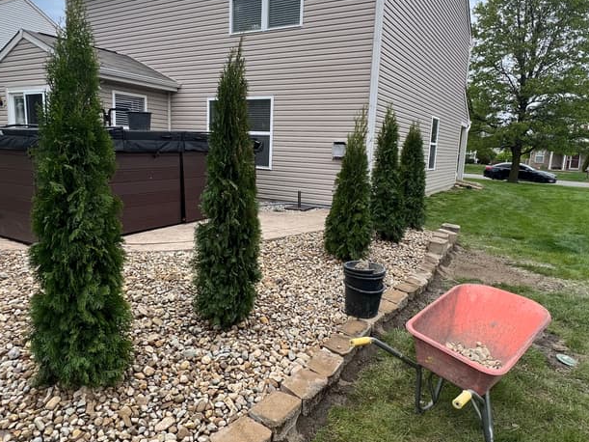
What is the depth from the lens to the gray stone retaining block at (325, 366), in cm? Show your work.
Edges: (311, 356), (341, 371)
Real size parallel to the image plane ~ 23.2 cm
Size in the image = sqrt((341 - 311)**2 + (371 - 356)**2) = 34 px
Focal length ~ 390 px
Distance = focal length * real size / size in the image = 390 * 23.2 / 34 = 266.1 cm
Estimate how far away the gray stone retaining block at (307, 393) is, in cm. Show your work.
Edges: (301, 404), (327, 380)
Real size parallel to the image plane ~ 21.8 cm
Size in the image = sqrt((327 - 301)**2 + (404 - 380)**2) = 35 px
Distance = focal length * real size / size in the image = 390 * 21.8 / 35 = 242.9 cm
